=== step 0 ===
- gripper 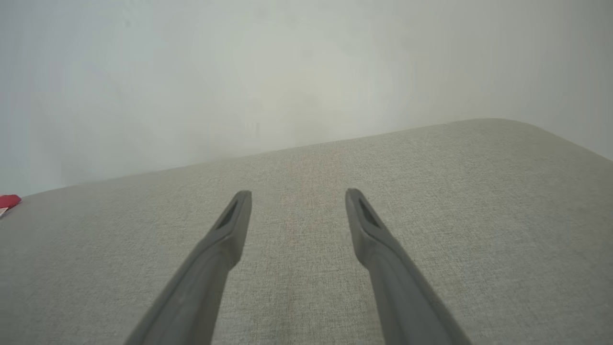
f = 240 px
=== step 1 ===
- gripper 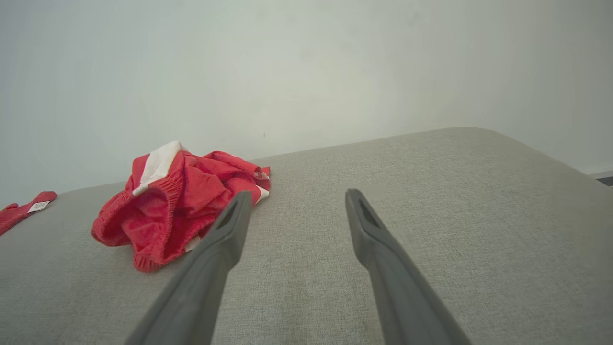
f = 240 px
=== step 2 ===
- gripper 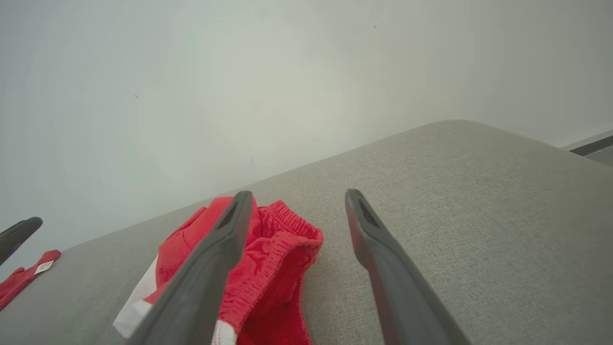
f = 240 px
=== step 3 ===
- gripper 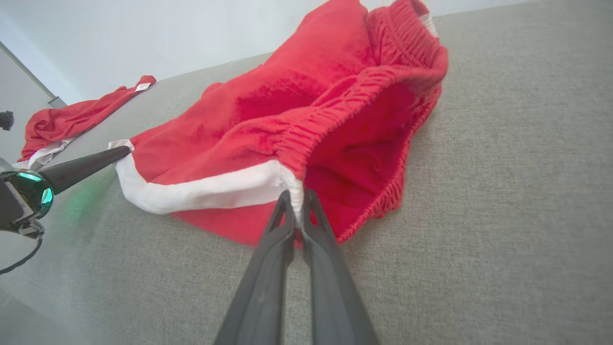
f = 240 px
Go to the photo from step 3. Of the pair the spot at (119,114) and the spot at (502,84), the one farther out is the spot at (119,114).
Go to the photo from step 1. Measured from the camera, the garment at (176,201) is 225 millimeters away.
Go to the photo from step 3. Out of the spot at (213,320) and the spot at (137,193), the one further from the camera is the spot at (137,193).
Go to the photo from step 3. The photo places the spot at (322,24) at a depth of 184 millimeters.
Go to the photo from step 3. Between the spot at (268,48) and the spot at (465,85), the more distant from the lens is the spot at (268,48).
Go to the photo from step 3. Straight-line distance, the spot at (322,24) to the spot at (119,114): 440 millimeters.
